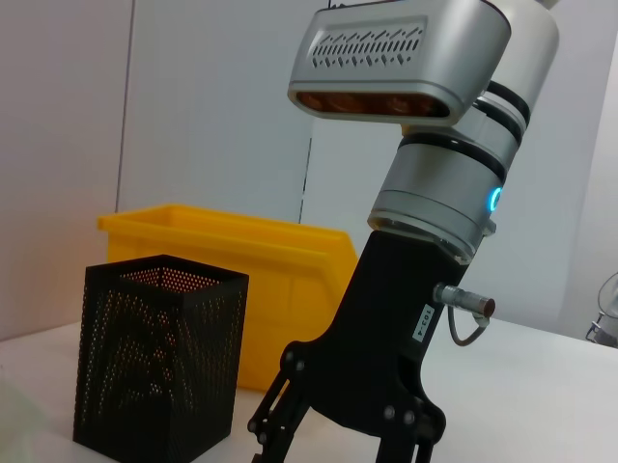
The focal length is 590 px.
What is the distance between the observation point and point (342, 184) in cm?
92.8

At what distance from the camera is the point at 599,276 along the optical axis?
7.713 ft

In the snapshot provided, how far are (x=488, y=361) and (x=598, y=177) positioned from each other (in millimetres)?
1985

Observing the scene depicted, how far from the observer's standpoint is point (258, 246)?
1.445ft

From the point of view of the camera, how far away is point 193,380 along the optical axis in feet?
1.133

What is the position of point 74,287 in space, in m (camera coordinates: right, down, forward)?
(-0.218, 0.051, 0.566)

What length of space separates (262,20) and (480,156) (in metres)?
0.571

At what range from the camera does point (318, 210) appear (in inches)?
37.32

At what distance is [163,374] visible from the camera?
0.331 m

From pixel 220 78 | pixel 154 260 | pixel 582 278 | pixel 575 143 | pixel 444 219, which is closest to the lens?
pixel 444 219

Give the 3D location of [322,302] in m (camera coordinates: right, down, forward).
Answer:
(0.014, 0.051, 0.441)

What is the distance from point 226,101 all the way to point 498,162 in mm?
513

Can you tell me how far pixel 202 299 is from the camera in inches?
13.24

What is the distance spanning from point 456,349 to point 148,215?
360 millimetres

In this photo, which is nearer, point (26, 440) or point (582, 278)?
point (26, 440)

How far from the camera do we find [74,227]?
21.78 inches

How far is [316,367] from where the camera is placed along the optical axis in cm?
27.6

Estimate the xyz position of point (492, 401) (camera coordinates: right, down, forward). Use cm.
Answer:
(16.7, 14.8, 52.2)

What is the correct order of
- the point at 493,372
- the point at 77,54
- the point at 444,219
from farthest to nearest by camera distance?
the point at 493,372, the point at 77,54, the point at 444,219

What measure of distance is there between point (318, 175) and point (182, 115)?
1.080ft

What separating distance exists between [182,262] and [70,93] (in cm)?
22.1

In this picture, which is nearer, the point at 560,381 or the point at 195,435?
the point at 195,435

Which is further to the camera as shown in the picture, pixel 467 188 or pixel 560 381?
pixel 560 381
